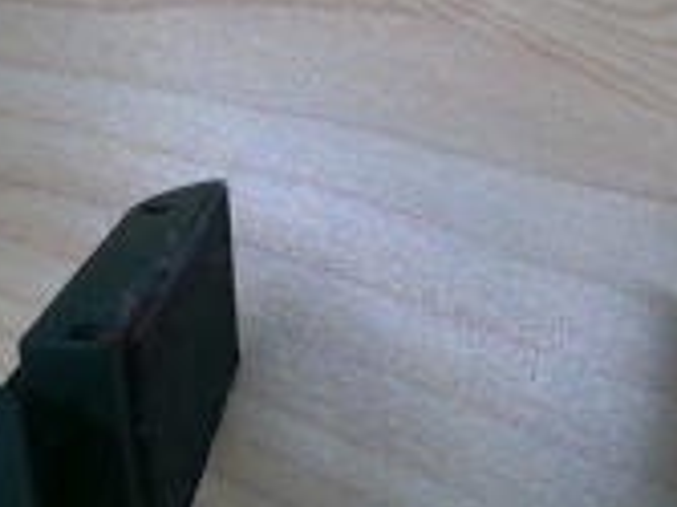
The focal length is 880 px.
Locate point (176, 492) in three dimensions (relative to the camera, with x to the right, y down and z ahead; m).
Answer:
(-0.014, 0.021, 0.078)

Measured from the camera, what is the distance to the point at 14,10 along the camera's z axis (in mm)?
145

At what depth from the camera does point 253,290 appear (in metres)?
0.12

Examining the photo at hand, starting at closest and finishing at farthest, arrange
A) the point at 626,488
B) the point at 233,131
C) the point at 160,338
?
the point at 160,338, the point at 626,488, the point at 233,131

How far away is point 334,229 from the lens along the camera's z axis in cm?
12.5

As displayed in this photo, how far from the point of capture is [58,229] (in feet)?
0.42

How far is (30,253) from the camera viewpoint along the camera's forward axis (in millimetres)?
127

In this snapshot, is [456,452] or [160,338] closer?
[160,338]

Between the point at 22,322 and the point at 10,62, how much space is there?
44mm

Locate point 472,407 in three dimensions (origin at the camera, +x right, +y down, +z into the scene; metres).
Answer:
(0.017, 0.020, 0.114)

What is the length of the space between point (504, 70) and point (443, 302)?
4.0 cm

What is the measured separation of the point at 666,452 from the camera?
0.11 metres

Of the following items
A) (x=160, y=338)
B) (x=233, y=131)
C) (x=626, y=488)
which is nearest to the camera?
(x=160, y=338)

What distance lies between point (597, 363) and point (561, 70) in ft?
0.15

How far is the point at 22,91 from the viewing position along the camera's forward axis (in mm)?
138

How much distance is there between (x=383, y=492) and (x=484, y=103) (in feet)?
0.20

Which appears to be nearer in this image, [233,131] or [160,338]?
[160,338]

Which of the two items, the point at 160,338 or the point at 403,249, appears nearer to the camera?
the point at 160,338

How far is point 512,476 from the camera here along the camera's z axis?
0.360ft

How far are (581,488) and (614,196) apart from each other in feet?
0.14

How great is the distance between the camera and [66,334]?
0.07 metres

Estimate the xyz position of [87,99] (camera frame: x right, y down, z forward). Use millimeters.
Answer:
(-38, -24, 137)
